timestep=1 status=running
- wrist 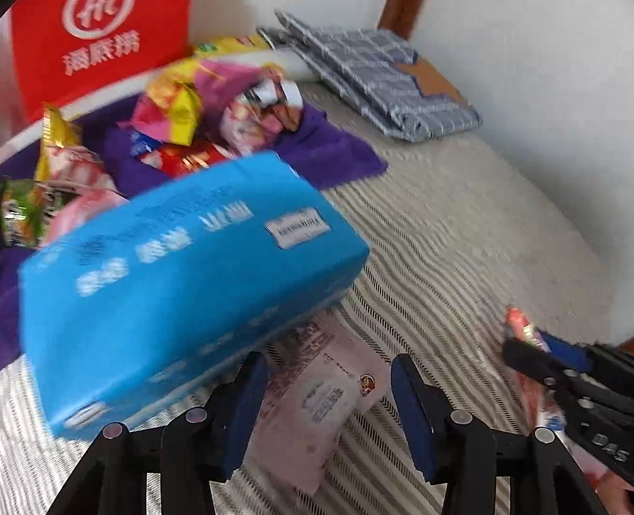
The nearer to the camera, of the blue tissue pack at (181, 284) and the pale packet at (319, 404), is the blue tissue pack.
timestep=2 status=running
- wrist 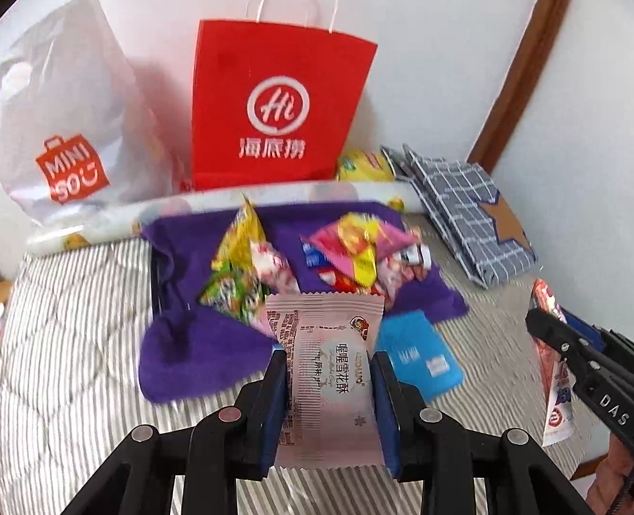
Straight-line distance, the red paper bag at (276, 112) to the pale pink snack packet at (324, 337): 34.0 centimeters.
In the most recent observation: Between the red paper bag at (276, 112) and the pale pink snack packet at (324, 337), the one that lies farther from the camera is the red paper bag.
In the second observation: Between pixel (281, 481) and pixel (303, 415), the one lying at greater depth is pixel (281, 481).
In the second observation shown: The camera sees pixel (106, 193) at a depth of 30.0 centimeters.
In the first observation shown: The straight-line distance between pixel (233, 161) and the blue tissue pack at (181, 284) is 7.5 centimeters.
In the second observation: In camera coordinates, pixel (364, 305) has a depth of 13.8 centimeters.
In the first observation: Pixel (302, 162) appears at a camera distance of 19.1 centimeters.
